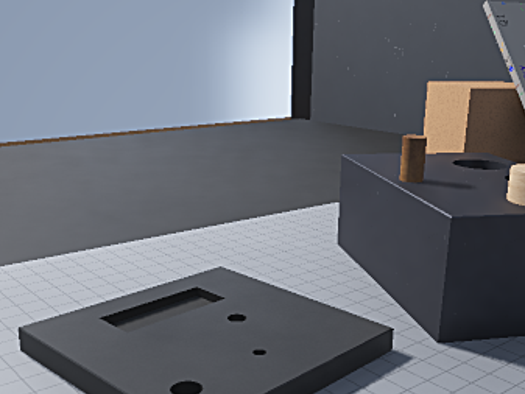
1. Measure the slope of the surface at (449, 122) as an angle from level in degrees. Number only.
90
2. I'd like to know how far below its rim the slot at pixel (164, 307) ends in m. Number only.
0.005
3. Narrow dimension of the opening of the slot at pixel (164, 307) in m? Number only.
0.021
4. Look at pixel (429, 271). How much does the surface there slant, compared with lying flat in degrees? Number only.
90
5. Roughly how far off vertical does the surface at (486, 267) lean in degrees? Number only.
0
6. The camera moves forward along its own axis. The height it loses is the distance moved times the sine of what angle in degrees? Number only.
13
